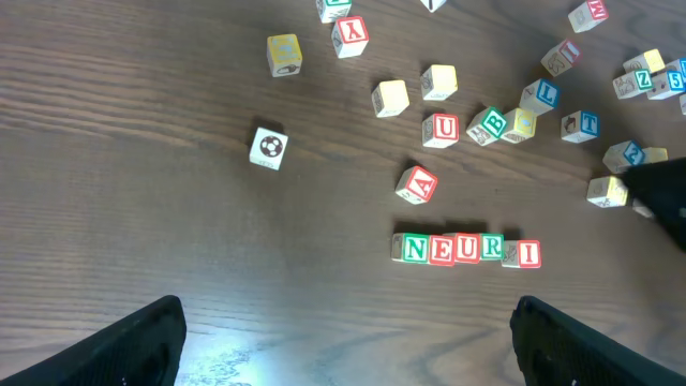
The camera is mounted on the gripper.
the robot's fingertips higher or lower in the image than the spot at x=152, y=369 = Higher.
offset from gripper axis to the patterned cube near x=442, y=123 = 11 cm to the right / 3 cm down.
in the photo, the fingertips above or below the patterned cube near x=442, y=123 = Below.
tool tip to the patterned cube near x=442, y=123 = 33 cm.
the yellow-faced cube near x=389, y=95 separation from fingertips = 32 cm.
